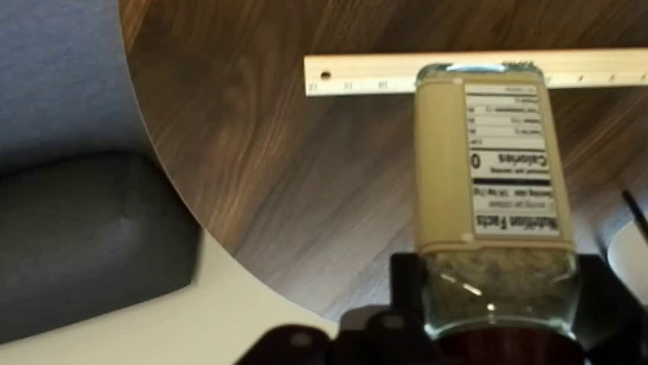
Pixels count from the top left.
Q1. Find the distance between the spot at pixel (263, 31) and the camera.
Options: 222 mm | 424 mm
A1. 424 mm

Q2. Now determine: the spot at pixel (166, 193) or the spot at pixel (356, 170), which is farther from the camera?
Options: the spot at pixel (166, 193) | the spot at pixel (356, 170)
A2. the spot at pixel (166, 193)

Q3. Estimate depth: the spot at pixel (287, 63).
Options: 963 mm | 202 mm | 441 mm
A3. 441 mm

